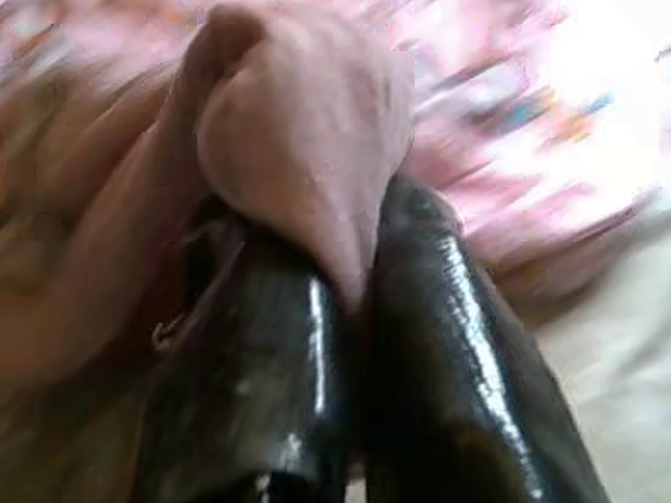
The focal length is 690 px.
Seen from the camera, the pink blanket at (306, 128) lies at a depth of 67 millimeters.
Pixel (53, 29) sits deeper in the scene than pixel (253, 214), by 541 millimeters.
Going straight from the pink blanket at (306, 128) to pixel (253, 214) covers 10 millimeters.
The distance separating pixel (242, 174) and pixel (534, 14) is roughly 817 millimeters.
From the viewpoint of this photo, pixel (242, 174) is 66 millimeters away.
Judging by eye, pixel (372, 136) is 72 millimeters from the camera.
